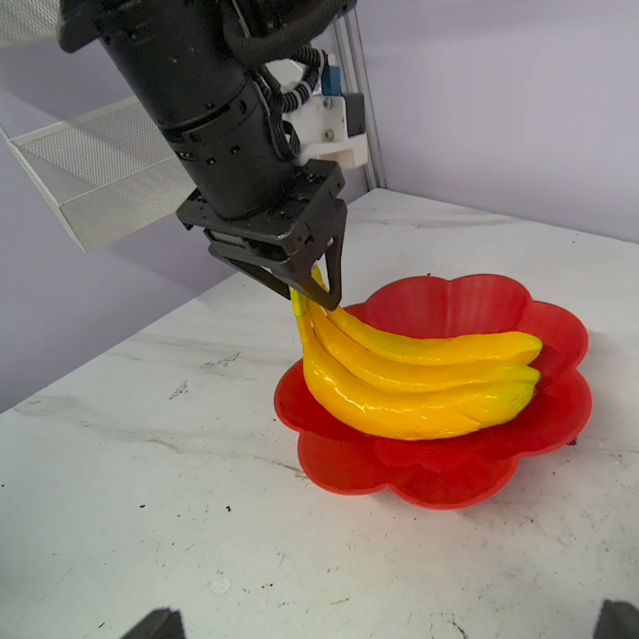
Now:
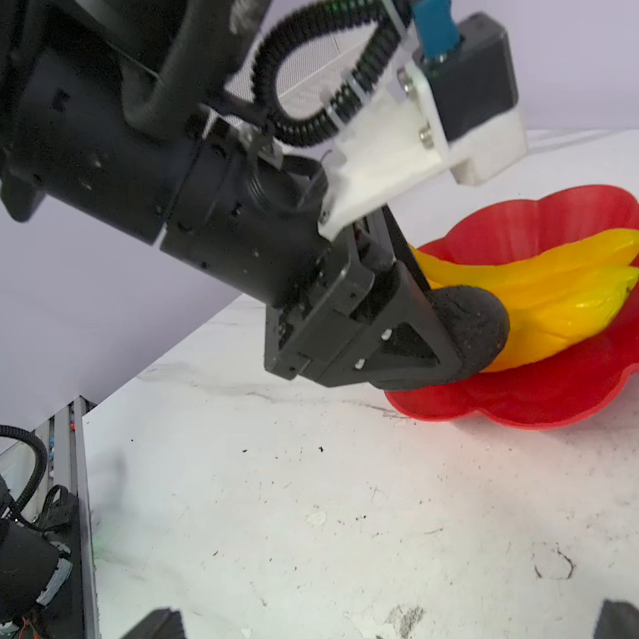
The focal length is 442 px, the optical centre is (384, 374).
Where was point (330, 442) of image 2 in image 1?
[239, 501]
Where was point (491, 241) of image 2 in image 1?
[407, 312]
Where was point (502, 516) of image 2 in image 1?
[404, 586]
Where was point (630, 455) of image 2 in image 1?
[517, 529]
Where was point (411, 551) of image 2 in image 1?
[316, 622]
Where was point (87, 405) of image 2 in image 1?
out of view
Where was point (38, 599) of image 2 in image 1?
out of view
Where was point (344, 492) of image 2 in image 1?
[250, 557]
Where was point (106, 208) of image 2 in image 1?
moved
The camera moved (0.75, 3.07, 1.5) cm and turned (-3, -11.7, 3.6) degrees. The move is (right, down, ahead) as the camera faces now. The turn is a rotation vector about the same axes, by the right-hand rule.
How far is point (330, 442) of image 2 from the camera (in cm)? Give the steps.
In image 1: (239, 501)
Lens distortion: small, but non-square pixels can throw off triangulation
Depth ≈ 37.3 cm
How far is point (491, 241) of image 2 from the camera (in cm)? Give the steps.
In image 1: (407, 312)
Lens distortion: small, but non-square pixels can throw off triangulation
Depth ≈ 41.8 cm
